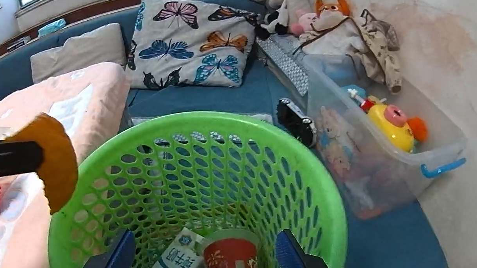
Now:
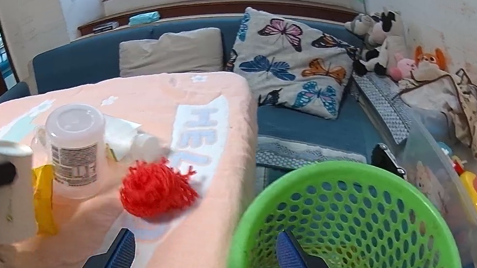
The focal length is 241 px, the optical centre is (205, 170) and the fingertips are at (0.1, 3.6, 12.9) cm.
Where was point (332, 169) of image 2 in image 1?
[162, 124]
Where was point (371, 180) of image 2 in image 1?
[211, 126]
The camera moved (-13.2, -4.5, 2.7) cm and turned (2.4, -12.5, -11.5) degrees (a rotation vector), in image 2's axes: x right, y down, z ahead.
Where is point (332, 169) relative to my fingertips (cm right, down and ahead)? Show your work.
In image 1: (162, 124)
Lens distortion: too large to triangulate
Depth ~ 25.8 cm
Right of the camera ~ 15.0 cm
Down from the camera ~ 0.0 cm
Offset = (right, down, depth) - fingertips = (15.0, 0.0, 25.8) - (0.1, 3.6, 12.9) = (14.9, -3.6, 12.9) cm
Between the fingers? no
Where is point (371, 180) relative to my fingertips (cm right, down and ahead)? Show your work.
In image 1: (211, 126)
Lens distortion: too large to triangulate
Depth ~ 25.0 cm
Right of the camera ~ 20.8 cm
Down from the camera ~ 1.3 cm
Offset = (right, down, depth) - fingertips = (20.8, 1.3, 25.0) - (0.1, 3.6, 12.9) = (20.7, -2.3, 12.1) cm
Between the fingers? no
